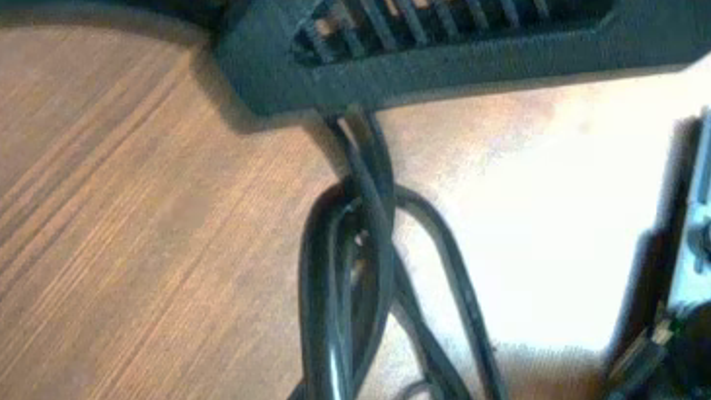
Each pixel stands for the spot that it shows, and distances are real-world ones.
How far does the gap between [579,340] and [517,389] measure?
0.180ft

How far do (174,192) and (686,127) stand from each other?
0.378 m

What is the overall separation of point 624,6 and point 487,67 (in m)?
0.021

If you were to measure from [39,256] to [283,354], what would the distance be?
0.439 ft

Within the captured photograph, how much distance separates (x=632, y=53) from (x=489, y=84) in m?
0.022

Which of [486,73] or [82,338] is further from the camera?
[82,338]

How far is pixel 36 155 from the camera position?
0.343m

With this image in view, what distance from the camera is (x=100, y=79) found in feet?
1.231

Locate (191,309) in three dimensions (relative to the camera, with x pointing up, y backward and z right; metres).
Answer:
(-0.057, -0.325, -0.085)

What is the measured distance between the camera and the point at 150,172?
355 millimetres

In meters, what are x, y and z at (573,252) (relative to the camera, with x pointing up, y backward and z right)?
(-0.034, -0.404, 0.139)

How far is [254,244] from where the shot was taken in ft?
1.149

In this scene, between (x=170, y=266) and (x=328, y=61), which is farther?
(x=170, y=266)

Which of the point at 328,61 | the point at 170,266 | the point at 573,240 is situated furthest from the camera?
the point at 573,240

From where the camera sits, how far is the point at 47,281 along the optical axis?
313mm

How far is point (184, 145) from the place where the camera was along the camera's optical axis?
0.368 m

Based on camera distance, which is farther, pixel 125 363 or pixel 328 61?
pixel 125 363

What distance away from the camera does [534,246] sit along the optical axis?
0.398m

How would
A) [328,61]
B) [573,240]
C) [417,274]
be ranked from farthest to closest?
1. [573,240]
2. [417,274]
3. [328,61]

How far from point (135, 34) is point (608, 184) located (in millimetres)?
327

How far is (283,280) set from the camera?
1.133 ft

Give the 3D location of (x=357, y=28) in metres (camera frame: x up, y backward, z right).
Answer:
(0.025, -0.096, 0.000)

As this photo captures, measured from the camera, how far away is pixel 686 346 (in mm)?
340
